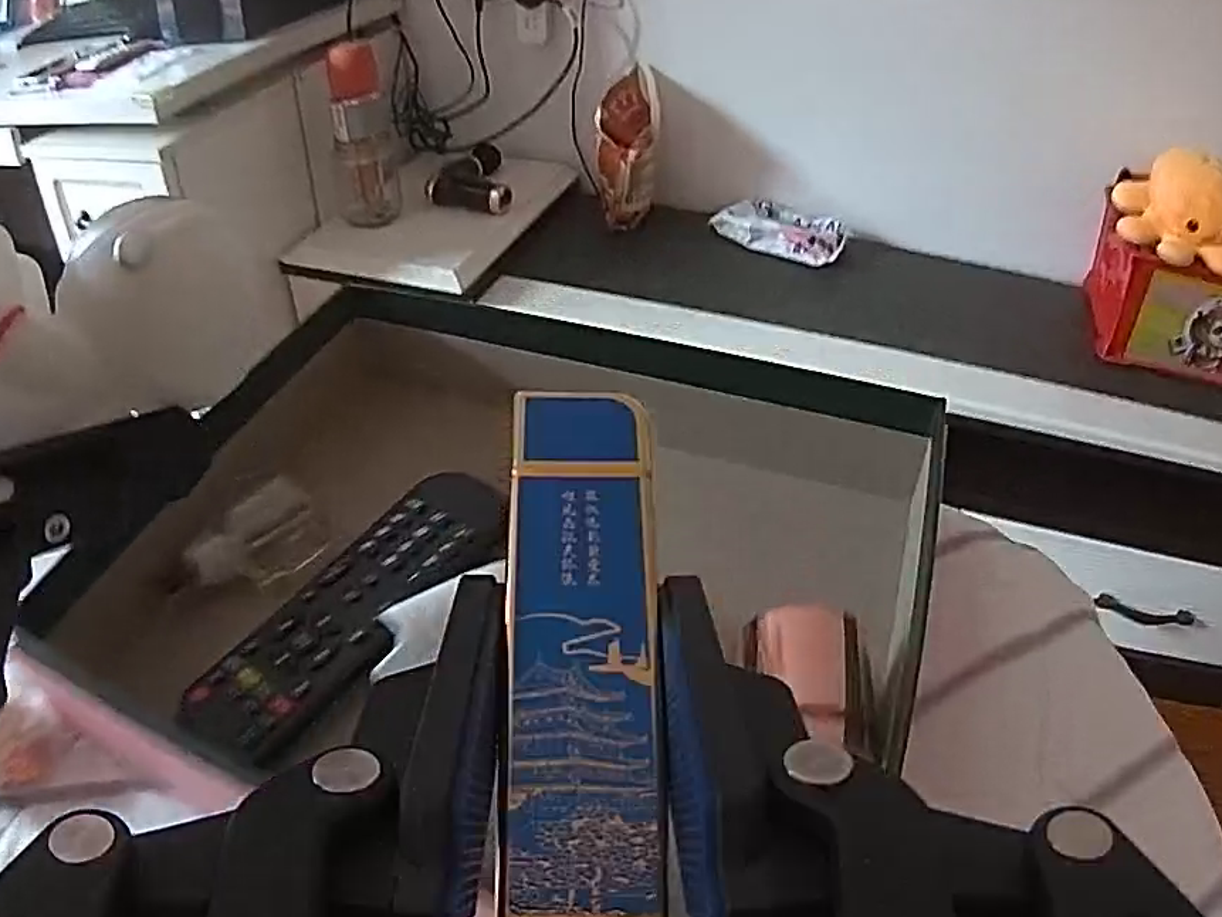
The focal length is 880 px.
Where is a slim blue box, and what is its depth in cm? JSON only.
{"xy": [585, 819], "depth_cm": 8.6}
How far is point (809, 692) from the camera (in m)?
0.234
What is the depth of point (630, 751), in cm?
9.1
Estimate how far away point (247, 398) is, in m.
0.352
